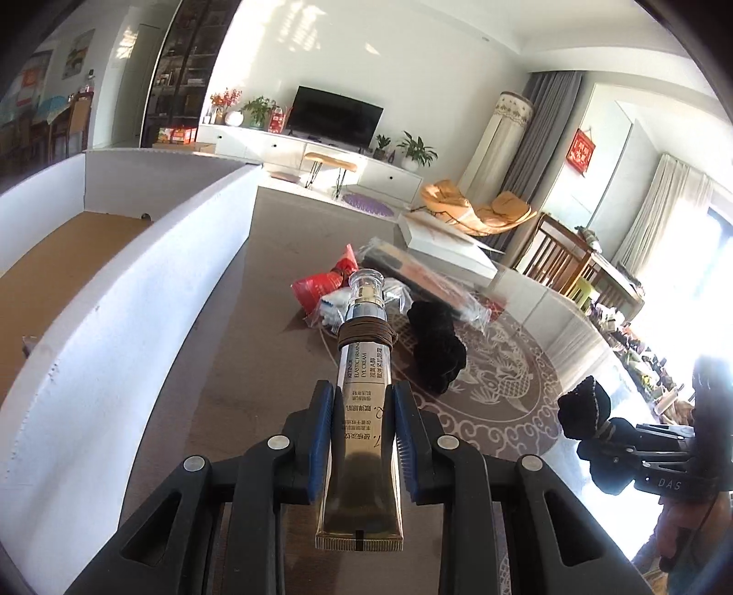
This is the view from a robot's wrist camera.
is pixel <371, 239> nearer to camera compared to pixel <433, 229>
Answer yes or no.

yes

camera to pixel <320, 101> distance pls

2156 millimetres

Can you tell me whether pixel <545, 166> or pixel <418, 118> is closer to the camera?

pixel <545, 166>

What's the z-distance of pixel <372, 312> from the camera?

145 millimetres

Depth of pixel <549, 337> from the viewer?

447 millimetres

